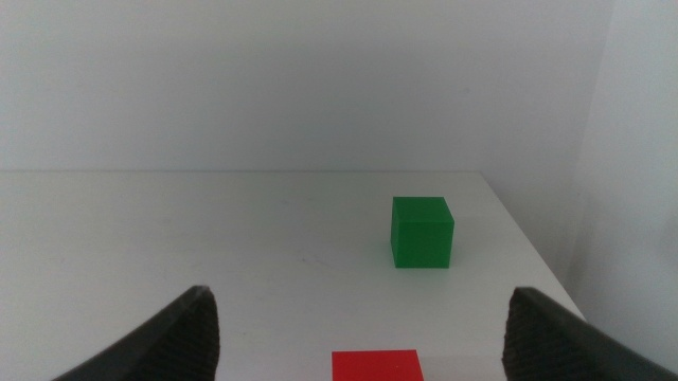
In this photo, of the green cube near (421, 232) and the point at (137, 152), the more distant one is the point at (137, 152).
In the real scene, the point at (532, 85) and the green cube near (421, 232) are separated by 321 mm, point to point.
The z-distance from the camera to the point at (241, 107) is 626 mm.
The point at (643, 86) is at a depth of 540 mm.
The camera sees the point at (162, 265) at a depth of 440 mm.
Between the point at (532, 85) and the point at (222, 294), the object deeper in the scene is the point at (532, 85).
